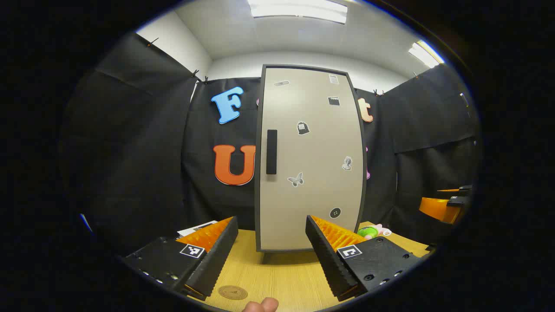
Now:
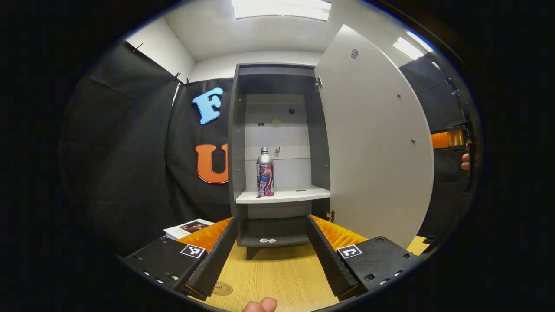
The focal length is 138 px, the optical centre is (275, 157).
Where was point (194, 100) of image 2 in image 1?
[213, 99]
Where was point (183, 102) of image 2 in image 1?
[201, 101]
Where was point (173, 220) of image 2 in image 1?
[185, 221]
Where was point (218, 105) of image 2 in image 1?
[238, 105]
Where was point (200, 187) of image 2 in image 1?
[217, 188]
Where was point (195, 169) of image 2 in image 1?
[213, 169]
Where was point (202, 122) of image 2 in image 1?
[221, 122]
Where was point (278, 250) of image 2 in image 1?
[293, 255]
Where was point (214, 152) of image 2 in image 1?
[233, 153]
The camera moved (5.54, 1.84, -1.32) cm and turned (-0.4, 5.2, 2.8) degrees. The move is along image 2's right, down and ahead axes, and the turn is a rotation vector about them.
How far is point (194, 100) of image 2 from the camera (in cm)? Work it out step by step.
In image 1: (213, 99)
Lens distortion: too large to triangulate
Depth ≈ 89.1 cm
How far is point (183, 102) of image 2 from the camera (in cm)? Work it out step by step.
In image 1: (201, 101)
Lens distortion: too large to triangulate
Depth ≈ 85.3 cm
